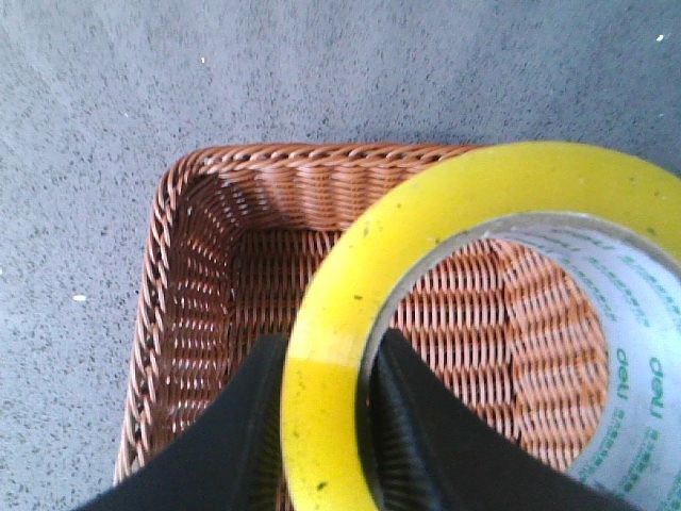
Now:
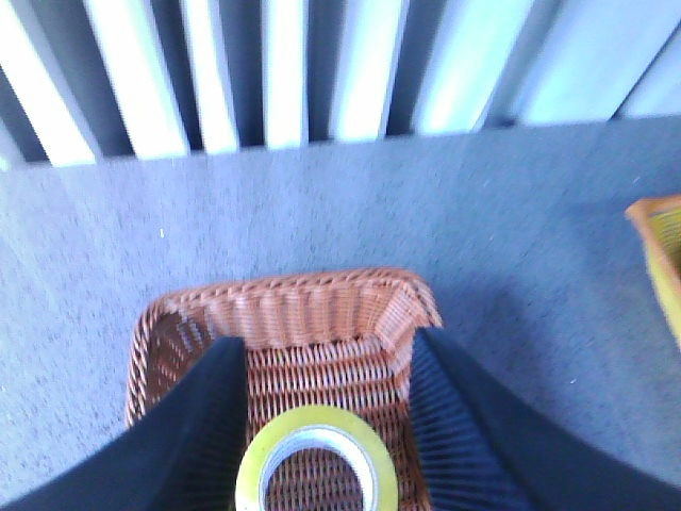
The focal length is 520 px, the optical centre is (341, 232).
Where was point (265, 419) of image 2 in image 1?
hidden
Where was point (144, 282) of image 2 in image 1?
[177, 124]
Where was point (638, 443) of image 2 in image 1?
out of view
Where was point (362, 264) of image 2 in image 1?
[471, 132]
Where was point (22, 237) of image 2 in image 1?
[23, 44]
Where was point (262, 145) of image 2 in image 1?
out of view
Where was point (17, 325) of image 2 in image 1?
[14, 161]
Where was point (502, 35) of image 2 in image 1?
out of view
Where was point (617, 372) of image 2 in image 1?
out of view
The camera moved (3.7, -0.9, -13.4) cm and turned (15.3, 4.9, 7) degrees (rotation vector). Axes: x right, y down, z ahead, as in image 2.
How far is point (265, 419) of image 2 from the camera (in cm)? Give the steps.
Match in image 1: hidden, so can't triangulate
Estimated depth ≈ 43.0 cm
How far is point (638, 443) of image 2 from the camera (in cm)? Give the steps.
Match in image 1: out of view, so can't triangulate
Estimated depth ≈ 44.3 cm
